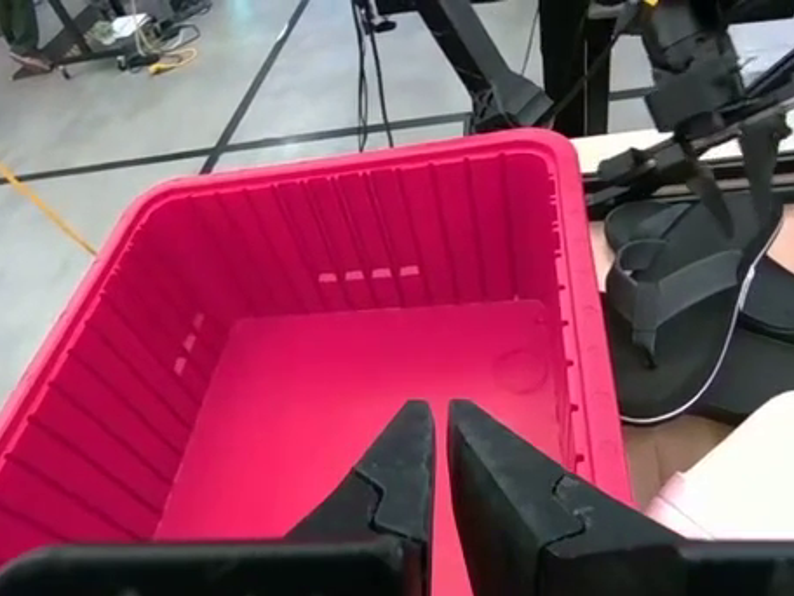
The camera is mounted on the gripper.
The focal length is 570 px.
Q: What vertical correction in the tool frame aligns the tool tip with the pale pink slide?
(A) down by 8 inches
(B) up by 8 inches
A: A
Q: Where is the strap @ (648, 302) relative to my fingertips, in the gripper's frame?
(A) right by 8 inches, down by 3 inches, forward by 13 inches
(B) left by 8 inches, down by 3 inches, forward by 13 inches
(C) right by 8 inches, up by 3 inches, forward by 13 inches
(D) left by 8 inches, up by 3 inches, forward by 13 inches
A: A
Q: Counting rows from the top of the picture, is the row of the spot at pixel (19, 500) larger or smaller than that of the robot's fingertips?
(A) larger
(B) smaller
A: A
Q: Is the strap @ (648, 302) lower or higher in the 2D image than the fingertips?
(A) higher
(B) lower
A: A
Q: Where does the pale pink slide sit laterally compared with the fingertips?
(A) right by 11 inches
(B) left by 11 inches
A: A
